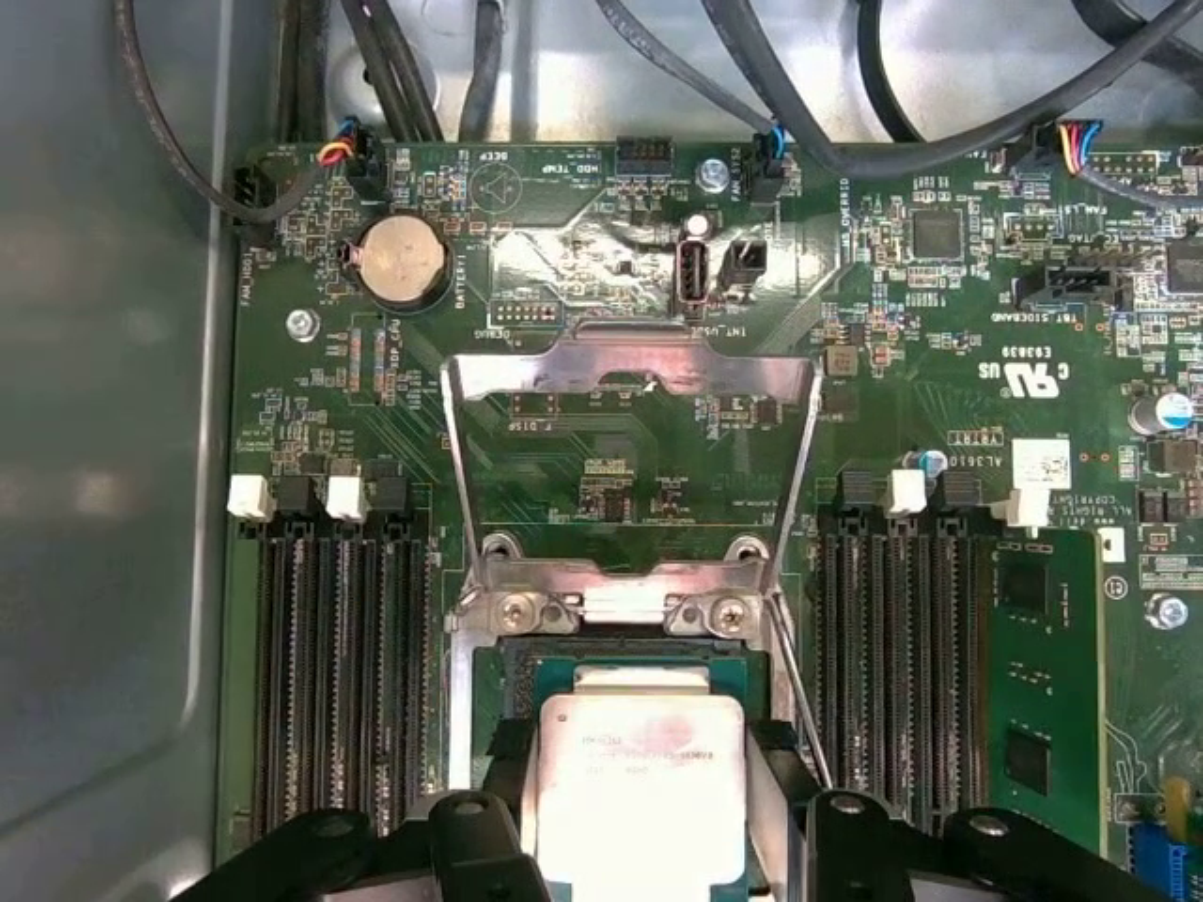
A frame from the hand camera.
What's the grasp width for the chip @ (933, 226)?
roughly 0.4 in
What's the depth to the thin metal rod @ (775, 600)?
Its depth is about 6.5 in.
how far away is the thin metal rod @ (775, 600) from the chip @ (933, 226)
roughly 3.7 in
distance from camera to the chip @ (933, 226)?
About 6.7 in from the camera.
